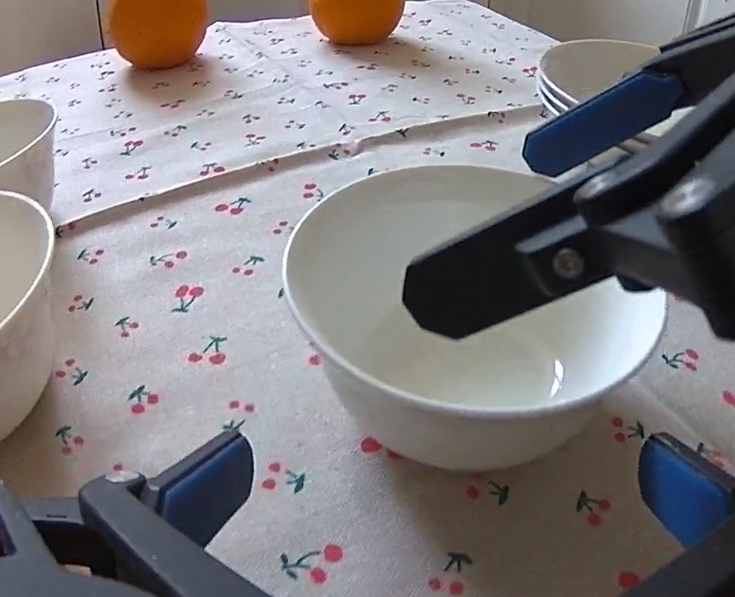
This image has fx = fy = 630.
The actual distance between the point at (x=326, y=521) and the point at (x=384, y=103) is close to 29.9 cm.
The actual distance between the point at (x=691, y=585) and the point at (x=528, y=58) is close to 49.9 cm.
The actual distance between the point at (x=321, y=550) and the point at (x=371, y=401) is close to 5.1 cm.
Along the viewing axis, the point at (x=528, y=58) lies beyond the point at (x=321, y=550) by 32.3 cm.
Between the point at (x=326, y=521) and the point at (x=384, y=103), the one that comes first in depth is the point at (x=326, y=521).
